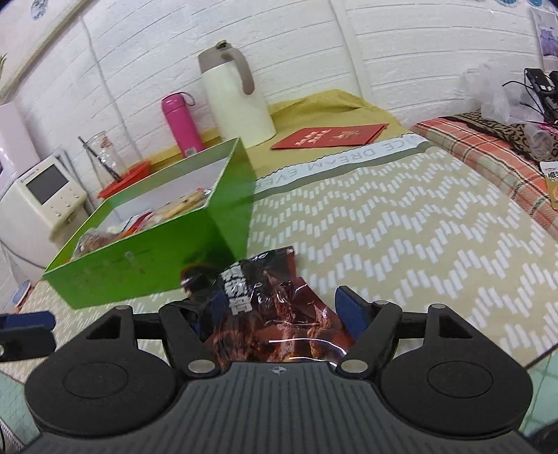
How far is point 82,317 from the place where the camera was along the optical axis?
0.243 m

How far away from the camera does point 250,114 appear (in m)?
0.539

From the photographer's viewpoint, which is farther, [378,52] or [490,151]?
[378,52]

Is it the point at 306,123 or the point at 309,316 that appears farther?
the point at 306,123

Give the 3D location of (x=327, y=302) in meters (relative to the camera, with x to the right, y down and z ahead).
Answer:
(0.031, 0.049, 0.164)

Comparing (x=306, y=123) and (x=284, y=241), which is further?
(x=306, y=123)

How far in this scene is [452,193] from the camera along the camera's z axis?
203 mm

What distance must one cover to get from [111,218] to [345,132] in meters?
0.446

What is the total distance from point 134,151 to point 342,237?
73.2cm

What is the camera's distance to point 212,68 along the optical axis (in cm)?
48.2

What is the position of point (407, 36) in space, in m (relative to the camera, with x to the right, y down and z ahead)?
(0.345, -0.518, 0.499)

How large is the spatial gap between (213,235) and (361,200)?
142mm

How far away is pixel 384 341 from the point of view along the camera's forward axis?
68 mm

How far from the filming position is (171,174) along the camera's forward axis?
380mm

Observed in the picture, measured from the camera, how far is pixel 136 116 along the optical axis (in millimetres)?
627

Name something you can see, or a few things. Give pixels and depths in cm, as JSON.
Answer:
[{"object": "red envelope", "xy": [331, 136], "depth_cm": 43.6}]

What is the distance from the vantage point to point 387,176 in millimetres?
262

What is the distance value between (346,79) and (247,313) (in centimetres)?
66.0
